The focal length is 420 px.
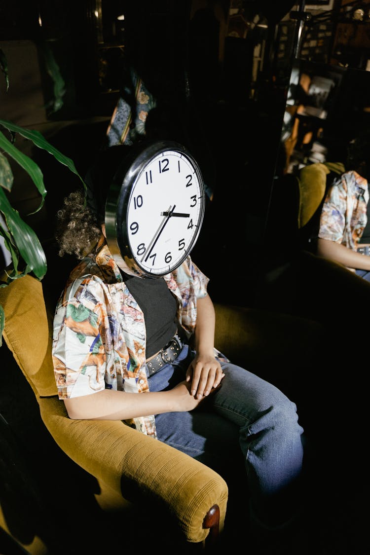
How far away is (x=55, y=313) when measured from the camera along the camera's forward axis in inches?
42.1

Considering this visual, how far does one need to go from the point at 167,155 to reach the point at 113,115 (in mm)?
660

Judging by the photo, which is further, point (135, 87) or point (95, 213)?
point (135, 87)

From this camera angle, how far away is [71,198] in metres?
1.11

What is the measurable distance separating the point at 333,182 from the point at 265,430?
1.22 meters

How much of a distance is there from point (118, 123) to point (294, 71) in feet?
3.07

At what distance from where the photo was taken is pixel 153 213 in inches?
38.2

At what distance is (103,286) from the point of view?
1096 mm

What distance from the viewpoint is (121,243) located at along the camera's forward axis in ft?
3.01

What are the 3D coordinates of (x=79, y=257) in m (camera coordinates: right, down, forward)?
(-0.29, -0.05, 1.15)

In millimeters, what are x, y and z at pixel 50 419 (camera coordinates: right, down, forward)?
(-373, 391, 1153)

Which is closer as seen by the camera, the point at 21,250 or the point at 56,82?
the point at 21,250

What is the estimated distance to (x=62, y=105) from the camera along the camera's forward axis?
1.47 meters

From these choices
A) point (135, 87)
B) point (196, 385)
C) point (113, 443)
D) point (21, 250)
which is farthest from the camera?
point (135, 87)

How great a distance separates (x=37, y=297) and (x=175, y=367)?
496mm

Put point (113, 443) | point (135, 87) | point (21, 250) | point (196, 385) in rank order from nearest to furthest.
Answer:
point (21, 250), point (113, 443), point (196, 385), point (135, 87)

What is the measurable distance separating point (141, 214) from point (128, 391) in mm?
555

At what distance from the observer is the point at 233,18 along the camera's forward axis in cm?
173

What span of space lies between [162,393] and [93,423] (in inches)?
8.2

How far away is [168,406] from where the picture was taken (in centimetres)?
120

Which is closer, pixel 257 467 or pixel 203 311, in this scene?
pixel 257 467

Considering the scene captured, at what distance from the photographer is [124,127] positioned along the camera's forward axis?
1.53m

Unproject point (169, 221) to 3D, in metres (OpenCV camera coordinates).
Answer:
(-0.04, -0.14, 1.03)
